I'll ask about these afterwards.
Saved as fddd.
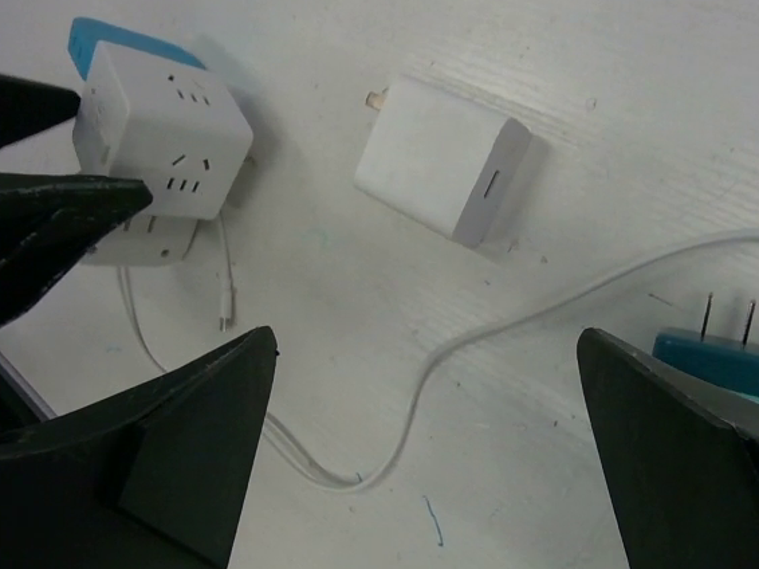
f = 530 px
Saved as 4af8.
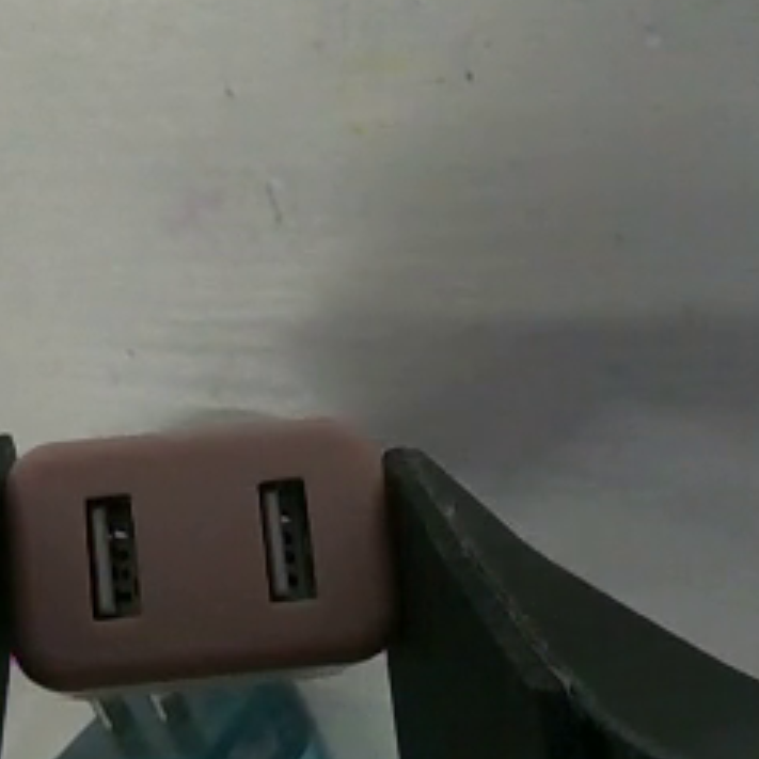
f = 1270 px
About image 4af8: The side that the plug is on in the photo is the left.
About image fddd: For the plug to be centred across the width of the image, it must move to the left.
